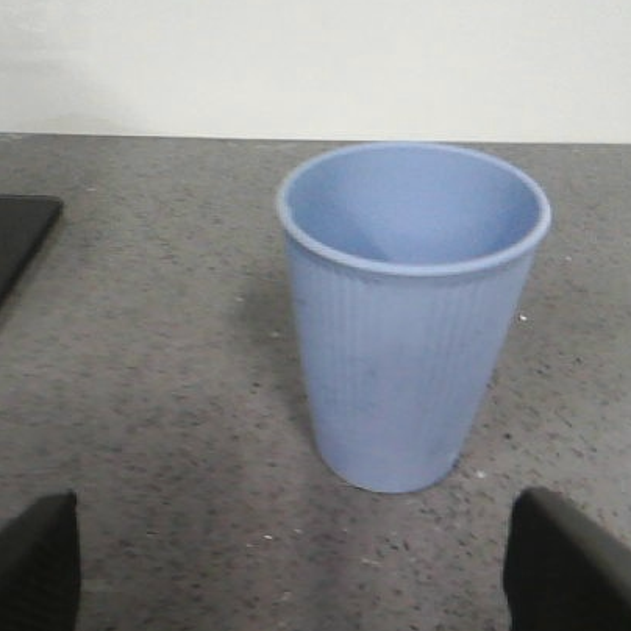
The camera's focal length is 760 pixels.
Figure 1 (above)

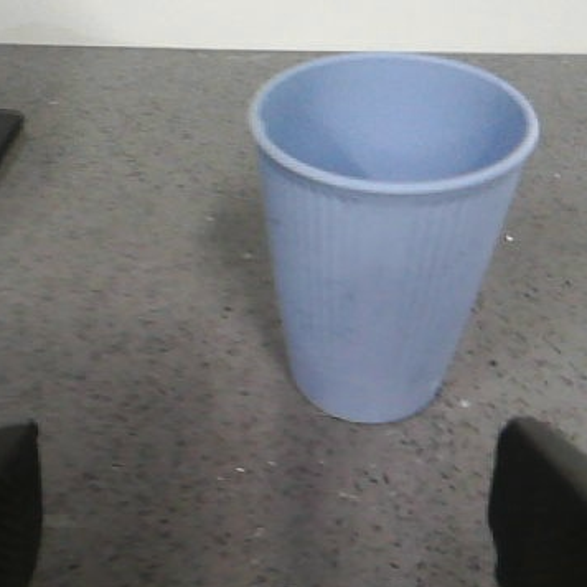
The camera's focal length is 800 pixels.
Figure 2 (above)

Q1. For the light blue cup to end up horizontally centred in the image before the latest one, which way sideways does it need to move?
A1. Left

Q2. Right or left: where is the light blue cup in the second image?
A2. Right

